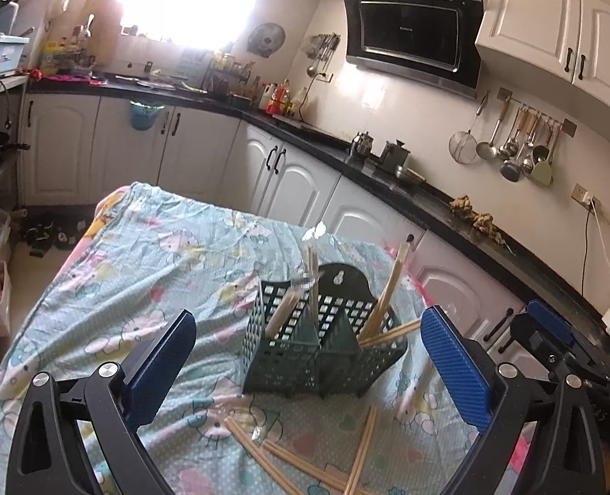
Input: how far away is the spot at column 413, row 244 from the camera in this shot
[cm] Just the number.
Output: 82.6
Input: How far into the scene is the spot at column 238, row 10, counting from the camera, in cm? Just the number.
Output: 142.4
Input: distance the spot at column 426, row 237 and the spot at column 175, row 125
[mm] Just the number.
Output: 1288
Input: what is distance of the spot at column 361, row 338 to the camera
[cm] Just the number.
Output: 34.0
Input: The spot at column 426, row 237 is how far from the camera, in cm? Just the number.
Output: 79.3
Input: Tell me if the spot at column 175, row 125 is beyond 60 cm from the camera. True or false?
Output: True
